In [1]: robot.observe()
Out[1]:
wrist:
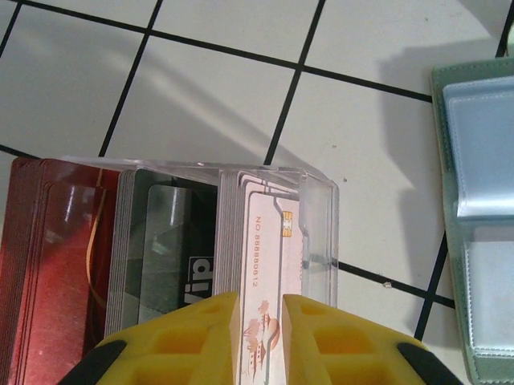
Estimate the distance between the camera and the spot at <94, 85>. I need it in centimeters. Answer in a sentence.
The estimated depth of the spot at <94, 85> from the camera is 20.1 cm.
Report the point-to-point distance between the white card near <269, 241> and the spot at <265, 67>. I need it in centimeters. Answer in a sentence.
The spot at <265, 67> lies at a distance from the white card near <269, 241> of about 10.9 cm.
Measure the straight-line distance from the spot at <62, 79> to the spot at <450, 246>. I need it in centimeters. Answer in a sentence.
The direct distance between the spot at <62, 79> and the spot at <450, 246> works out to 25.0 cm.
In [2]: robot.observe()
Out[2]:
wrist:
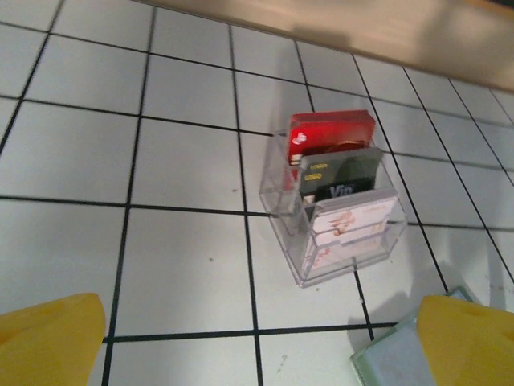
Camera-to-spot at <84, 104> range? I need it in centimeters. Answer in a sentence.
Seen from the camera, the spot at <84, 104> lies at a depth of 29.6 cm.
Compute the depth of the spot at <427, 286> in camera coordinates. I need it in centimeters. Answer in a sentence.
The camera is separated from the spot at <427, 286> by 30.4 cm.
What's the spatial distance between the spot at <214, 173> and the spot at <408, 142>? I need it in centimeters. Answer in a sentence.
Measured point to point, the spot at <214, 173> and the spot at <408, 142> are 27.5 cm apart.
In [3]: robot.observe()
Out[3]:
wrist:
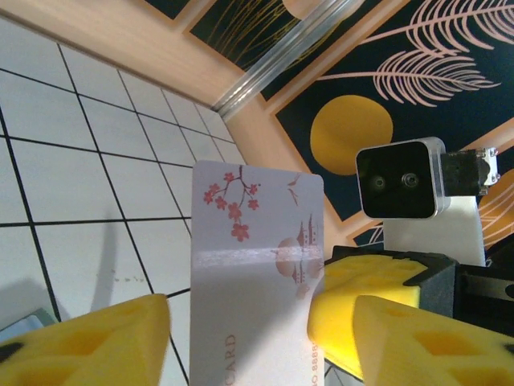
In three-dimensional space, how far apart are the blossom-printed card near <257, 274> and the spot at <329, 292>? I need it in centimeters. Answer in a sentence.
The blossom-printed card near <257, 274> and the spot at <329, 292> sit about 3.2 cm from each other.
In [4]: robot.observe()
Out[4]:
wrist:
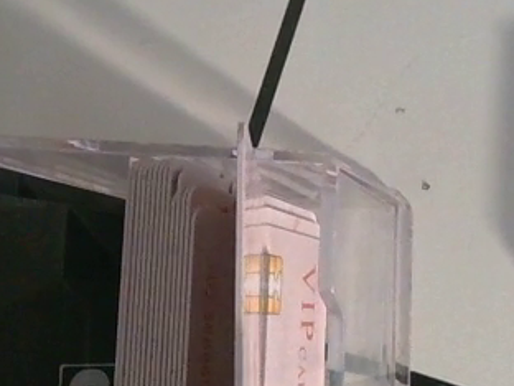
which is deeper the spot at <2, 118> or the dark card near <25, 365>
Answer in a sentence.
Given the spot at <2, 118> and the dark card near <25, 365>, the farther one from the lens is the spot at <2, 118>.
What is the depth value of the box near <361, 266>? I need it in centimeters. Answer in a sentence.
The box near <361, 266> has a depth from the camera of 14.3 cm.
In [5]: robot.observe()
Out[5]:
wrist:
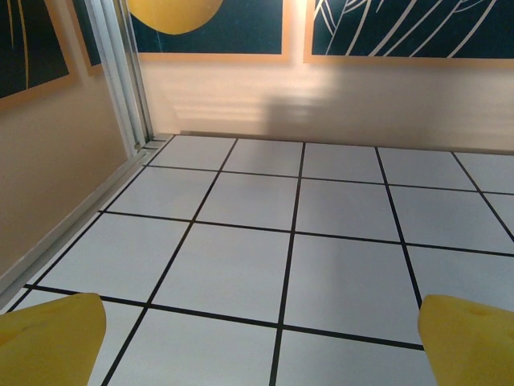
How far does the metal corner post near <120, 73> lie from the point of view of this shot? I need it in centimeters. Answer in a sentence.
Looking through the camera, the metal corner post near <120, 73> is about 46.8 cm away.
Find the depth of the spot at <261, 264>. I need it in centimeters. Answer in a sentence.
From where the picture was taken, the spot at <261, 264> is about 26.8 cm away.
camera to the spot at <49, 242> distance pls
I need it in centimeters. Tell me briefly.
The spot at <49, 242> sits 29.9 cm from the camera.
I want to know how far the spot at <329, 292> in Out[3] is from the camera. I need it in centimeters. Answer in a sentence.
The spot at <329, 292> in Out[3] has a depth from the camera of 11.3 cm.
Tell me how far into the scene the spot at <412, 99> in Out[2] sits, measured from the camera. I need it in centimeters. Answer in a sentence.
The spot at <412, 99> in Out[2] appears at a camera distance of 48.4 cm.
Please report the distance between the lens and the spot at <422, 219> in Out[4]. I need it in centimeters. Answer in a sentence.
The spot at <422, 219> in Out[4] appears at a camera distance of 15.4 cm.
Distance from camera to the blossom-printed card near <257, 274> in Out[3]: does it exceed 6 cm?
Yes
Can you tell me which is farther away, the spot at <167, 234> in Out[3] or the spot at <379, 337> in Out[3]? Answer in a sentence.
Of the spot at <167, 234> in Out[3] and the spot at <379, 337> in Out[3], the one farther from the camera is the spot at <167, 234> in Out[3].
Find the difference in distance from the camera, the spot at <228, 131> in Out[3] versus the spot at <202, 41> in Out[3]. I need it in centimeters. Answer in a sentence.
The front-to-back separation from the spot at <202, 41> in Out[3] back to the spot at <228, 131> in Out[3] is 15.1 cm.
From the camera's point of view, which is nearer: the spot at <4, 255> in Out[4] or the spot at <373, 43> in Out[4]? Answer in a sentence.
In the depth comparison of the spot at <4, 255> in Out[4] and the spot at <373, 43> in Out[4], the closer one is the spot at <4, 255> in Out[4].
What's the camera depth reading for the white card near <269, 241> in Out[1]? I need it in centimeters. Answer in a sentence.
The image puts the white card near <269, 241> in Out[1] at a depth of 12.9 cm.
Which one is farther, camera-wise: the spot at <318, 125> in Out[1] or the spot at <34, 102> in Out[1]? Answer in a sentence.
As for the spot at <318, 125> in Out[1] and the spot at <34, 102> in Out[1], the farther away is the spot at <34, 102> in Out[1].
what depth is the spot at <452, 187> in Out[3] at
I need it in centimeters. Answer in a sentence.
The image puts the spot at <452, 187> in Out[3] at a depth of 16.2 cm.
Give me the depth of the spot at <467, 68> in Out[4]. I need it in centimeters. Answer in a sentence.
The camera sees the spot at <467, 68> in Out[4] at a depth of 16.0 cm.
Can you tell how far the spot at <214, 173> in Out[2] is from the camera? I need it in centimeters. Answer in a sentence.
As far as I can tell, the spot at <214, 173> in Out[2] is 29.9 cm from the camera.
